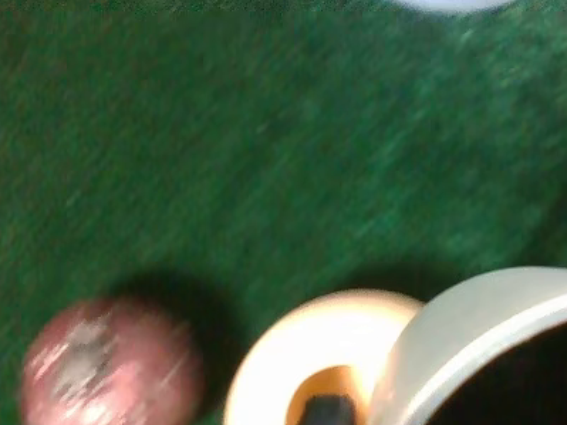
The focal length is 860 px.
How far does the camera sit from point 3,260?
33.5cm

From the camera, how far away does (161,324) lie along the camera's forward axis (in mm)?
290

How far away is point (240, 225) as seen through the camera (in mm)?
320

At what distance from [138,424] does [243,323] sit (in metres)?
0.06

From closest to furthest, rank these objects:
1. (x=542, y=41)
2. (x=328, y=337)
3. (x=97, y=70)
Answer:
(x=328, y=337) < (x=542, y=41) < (x=97, y=70)

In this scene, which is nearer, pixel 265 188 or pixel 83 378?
pixel 83 378

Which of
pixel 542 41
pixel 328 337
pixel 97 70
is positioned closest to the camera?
pixel 328 337

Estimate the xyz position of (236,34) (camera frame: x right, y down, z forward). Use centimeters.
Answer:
(-1.7, -6.6, 32.2)

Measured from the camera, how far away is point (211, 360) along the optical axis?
0.32 metres

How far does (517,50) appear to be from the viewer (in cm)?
30.8

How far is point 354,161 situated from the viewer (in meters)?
0.32

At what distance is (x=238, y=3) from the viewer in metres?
0.32

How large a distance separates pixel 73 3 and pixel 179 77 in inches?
1.92

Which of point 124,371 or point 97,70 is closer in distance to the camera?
point 124,371

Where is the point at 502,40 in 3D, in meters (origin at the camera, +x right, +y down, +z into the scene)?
(0.078, -0.062, 0.309)

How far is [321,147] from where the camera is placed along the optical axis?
317 mm

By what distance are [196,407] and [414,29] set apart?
0.15 meters

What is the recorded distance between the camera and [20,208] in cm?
33.3

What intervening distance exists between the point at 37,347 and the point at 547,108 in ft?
0.63

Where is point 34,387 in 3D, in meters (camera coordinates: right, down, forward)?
(-0.079, 0.056, 0.281)

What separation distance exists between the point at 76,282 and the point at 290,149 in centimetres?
9.5

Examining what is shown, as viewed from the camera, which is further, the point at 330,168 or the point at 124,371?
the point at 330,168

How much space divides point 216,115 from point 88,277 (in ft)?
0.25
